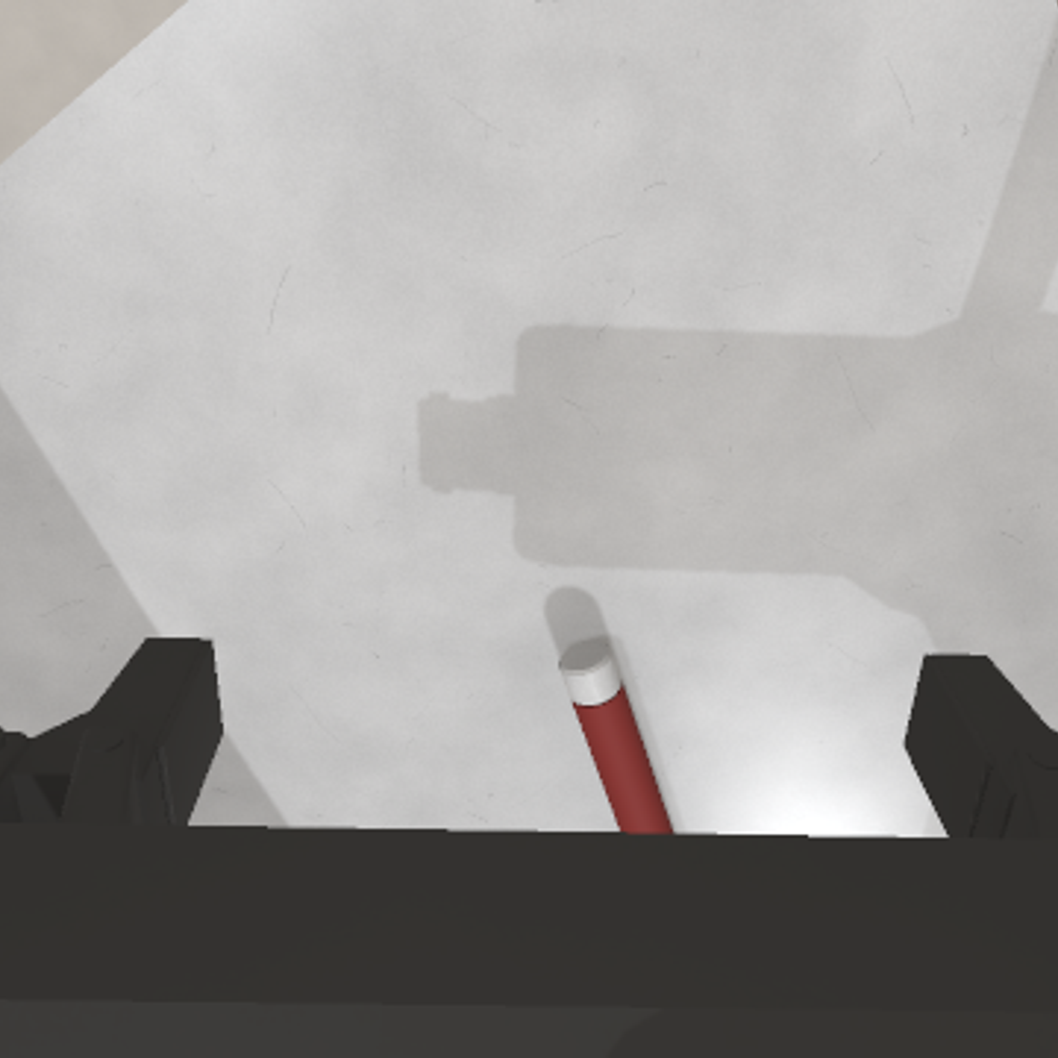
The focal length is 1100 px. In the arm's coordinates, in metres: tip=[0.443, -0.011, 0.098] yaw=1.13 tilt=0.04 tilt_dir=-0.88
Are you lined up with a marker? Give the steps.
Marker: at (612, 736)
Spot straight below the gripper: (561, 418)
Error right in the image ≈ 0.018 m
Error up in the image ≈ -0.087 m
Image right, in the arm's axes = (cos(yaw), sin(yaw)) = (cos(1.13), sin(1.13)) = (0.427, 0.904)
Image up, in the arm's axes = (-sin(yaw), cos(yaw)) = (-0.904, 0.427)
Move = error right * image right + error up * image up = 0.018 * (0.427, 0.904) + (-0.087) * (-0.904, 0.427) = (0.086, -0.021) m
Target = tip + move = (0.443, -0.011) + (0.086, -0.021) = (0.529, -0.032) m
Distance to move = sqrt(0.086^2 + (-0.021)^2) = 0.089 m
Lined up (within 0.02 m)? 0.089 >= 0.02, so no
